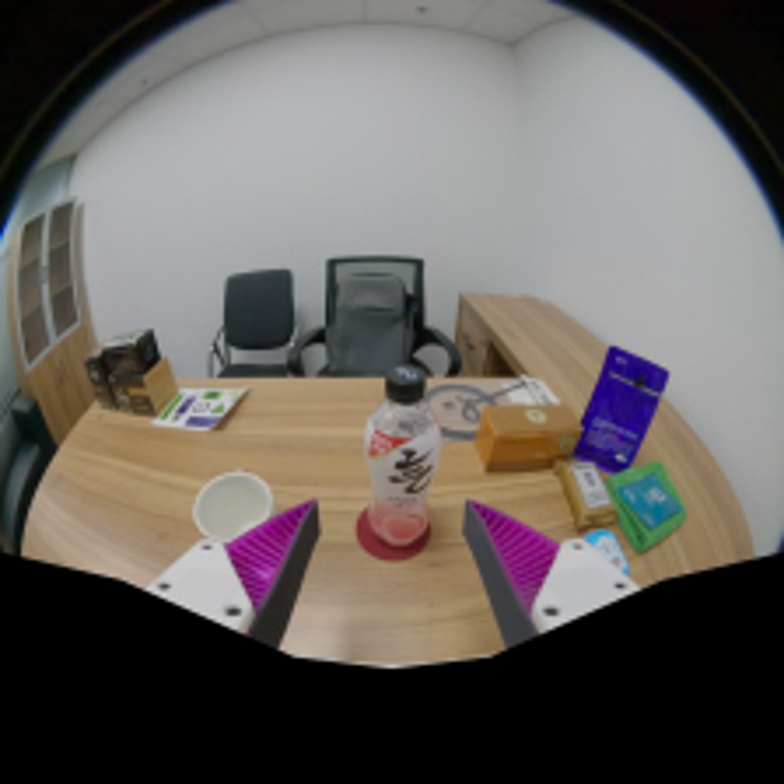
Give three numbers, x, y, z, in mm: the position of the bottle relative to the camera, with axes x right, y down, z forward.
=> (6, 34, 230)
